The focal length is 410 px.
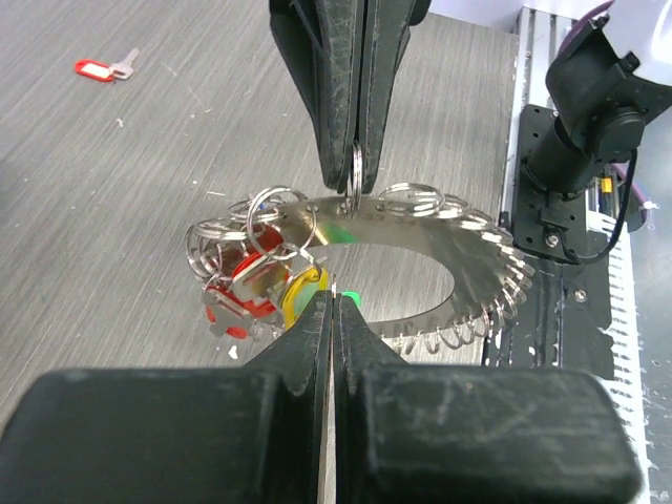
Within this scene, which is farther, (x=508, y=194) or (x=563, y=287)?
(x=508, y=194)

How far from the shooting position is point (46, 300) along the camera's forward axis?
326 mm

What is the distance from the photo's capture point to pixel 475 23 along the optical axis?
61.3 cm

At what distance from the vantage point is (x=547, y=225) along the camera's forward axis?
39.0 cm

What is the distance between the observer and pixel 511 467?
0.097 ft

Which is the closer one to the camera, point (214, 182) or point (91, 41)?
point (214, 182)

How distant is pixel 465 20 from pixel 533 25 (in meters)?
0.098

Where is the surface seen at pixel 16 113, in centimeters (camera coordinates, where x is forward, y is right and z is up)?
(41.4, -32.5, 14.2)

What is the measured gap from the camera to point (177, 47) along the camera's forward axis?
48.1 centimetres

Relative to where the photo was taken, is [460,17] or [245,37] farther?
[460,17]

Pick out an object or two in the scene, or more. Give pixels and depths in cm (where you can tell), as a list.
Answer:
- keyring (431, 247)
- loose red-tagged key (100, 69): 44.9 cm
- keys (252, 278): 15.0 cm

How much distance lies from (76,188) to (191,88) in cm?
16.4

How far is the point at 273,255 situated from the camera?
0.143m

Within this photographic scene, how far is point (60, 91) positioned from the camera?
1.419 feet

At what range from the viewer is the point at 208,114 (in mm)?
435

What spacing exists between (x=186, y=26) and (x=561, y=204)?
1.566ft

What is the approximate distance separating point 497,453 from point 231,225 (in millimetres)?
131

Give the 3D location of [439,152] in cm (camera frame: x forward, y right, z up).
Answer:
(43.8, 11.0, 10.8)
